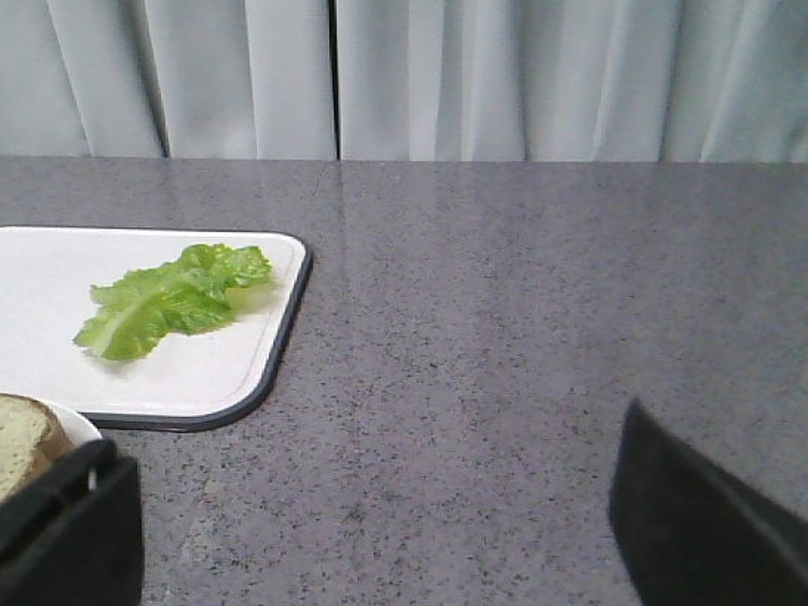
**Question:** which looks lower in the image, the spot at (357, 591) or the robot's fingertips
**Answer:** The spot at (357, 591).

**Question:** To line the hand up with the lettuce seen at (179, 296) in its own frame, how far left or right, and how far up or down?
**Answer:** Left by 5.3in; down by 4.8in.

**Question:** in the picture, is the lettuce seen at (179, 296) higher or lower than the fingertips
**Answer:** Higher.

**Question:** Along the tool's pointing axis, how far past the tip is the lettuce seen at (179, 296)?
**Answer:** 15.4in.

